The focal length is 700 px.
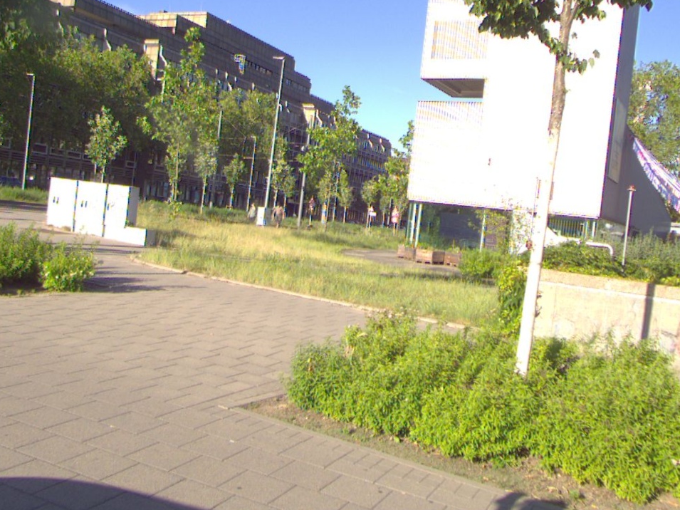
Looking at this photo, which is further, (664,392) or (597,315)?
(597,315)

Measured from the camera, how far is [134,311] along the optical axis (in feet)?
26.0

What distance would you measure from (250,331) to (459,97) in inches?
1332

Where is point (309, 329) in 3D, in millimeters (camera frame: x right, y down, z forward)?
(-355, 813, 8051)

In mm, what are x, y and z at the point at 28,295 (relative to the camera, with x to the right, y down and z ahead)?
(-3693, 453, 8363)

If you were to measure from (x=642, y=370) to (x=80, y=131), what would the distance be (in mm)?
73884

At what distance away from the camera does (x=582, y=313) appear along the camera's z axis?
8717 mm

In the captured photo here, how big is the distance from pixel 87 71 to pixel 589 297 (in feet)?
225

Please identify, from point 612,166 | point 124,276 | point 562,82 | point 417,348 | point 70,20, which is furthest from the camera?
point 612,166

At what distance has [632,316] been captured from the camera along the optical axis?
844 centimetres

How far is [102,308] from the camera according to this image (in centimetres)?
790

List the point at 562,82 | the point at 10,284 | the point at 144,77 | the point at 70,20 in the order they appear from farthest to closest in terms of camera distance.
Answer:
the point at 144,77
the point at 70,20
the point at 10,284
the point at 562,82

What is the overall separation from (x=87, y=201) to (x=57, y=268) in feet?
38.3

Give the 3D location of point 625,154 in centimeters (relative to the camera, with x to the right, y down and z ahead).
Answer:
(1453, -495, 3555)

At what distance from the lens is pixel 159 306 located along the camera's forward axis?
8390mm

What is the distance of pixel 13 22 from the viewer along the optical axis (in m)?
9.15

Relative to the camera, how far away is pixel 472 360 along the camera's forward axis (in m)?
6.02

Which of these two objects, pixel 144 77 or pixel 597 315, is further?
pixel 144 77

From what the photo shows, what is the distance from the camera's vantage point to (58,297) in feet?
27.5

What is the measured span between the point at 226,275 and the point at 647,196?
3955 cm

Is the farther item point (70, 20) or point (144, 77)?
point (144, 77)

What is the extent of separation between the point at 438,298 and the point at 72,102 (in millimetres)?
64185

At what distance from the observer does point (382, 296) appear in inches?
428
